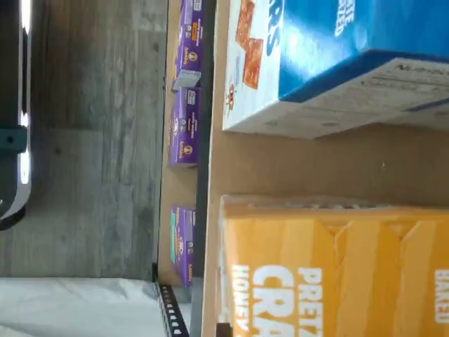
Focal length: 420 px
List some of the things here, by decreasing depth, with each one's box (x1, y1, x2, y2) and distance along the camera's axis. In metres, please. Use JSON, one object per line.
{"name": "white sheet", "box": [0, 279, 165, 337], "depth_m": 0.936}
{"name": "purple box", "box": [171, 206, 196, 286], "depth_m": 0.794}
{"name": "purple box", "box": [172, 0, 203, 91], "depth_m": 0.781}
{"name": "purple box", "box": [169, 88, 201, 166], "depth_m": 0.777}
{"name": "blue and white box", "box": [223, 0, 449, 138], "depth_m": 0.165}

